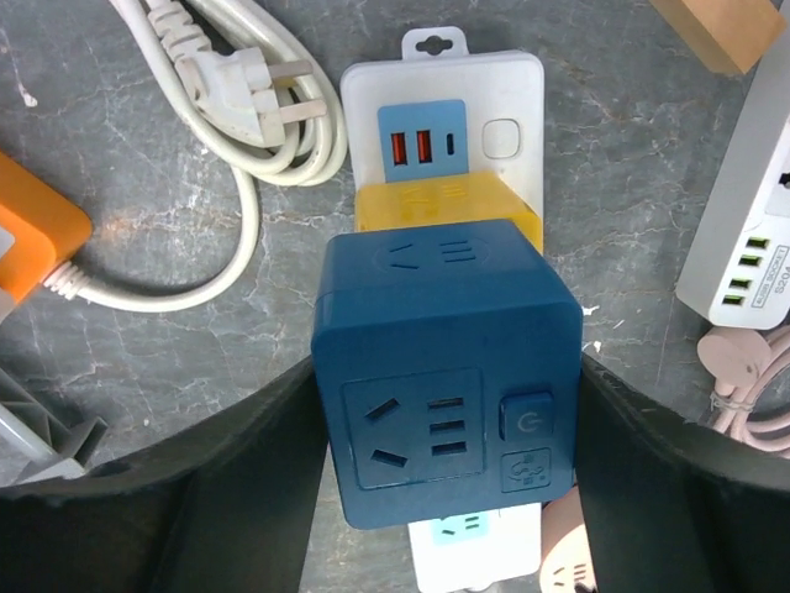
Prompt: Was the camera aimed too far right to have the white power strip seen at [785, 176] centred?
[A] no
[B] yes
Response: A

Prompt: In the camera view, does sliding the blue cube plug away from the white power strip mean moving it left or right?
[A] left
[B] right
Response: A

Prompt: If I tell someone to run a cable straight from the camera to one object, which needs less cable, the blue cube plug or the white power strip?
[A] the white power strip
[B] the blue cube plug
Response: B

Prompt: Does a band rising from the image's bottom edge touch the blue cube plug before it touches the white power strip?
[A] no
[B] yes
Response: B

Prompt: If a depth cutoff kept only the closer of the white power strip and the blue cube plug, would the white power strip be cut out?
[A] yes
[B] no
Response: A

